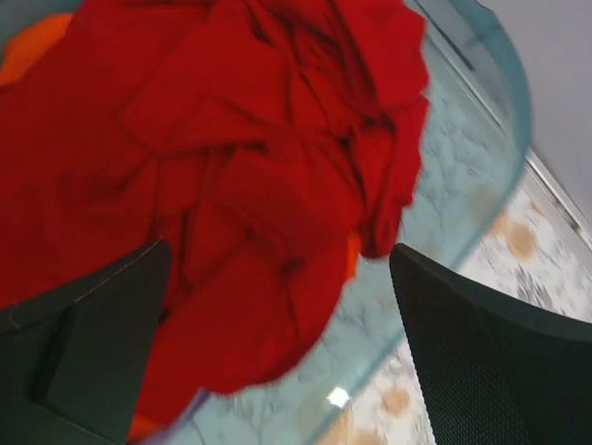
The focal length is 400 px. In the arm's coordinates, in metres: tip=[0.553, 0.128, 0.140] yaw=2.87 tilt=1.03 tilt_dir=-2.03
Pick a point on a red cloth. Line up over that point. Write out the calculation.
Red cloth: pixel (226, 106)
Going straight down, the gripper lands at: (254, 253)
Gap right in the picture ≈ -0.017 m
Gap up in the picture ≈ 0.065 m
Picture right, in the arm's axes = (cos(yaw), sin(yaw)) = (cos(2.87), sin(2.87)) = (-0.963, 0.268)
Picture up, in the arm's axes = (-sin(yaw), cos(yaw)) = (-0.268, -0.963)
Move = gap right · picture right + gap up · picture up = -0.017 · (-0.963, 0.268) + 0.065 · (-0.268, -0.963) = (-0.001, -0.067) m
Target = tip + move = (0.553, 0.128) + (-0.001, -0.067) = (0.552, 0.061) m
Length of the move = √((-0.001)² + (-0.067)²) = 0.067 m
Lined up already (within 0.02 m)? 0.067 ≥ 0.02, so no
